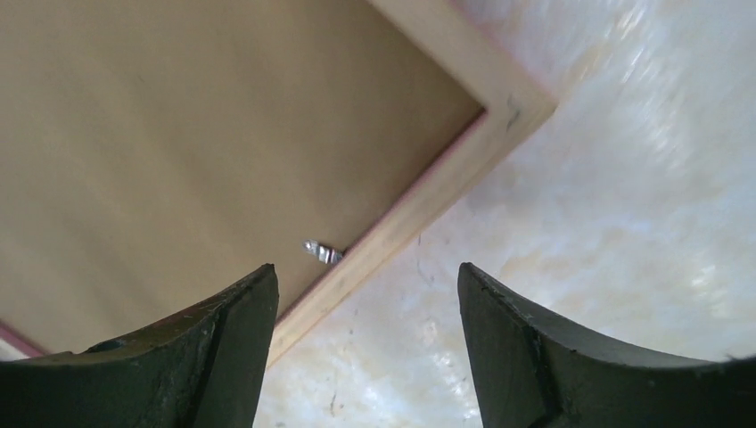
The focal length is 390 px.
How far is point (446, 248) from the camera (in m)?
0.18
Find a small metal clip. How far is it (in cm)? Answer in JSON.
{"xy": [329, 254], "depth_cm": 20.3}
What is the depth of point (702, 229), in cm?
14.8
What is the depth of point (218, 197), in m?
0.20
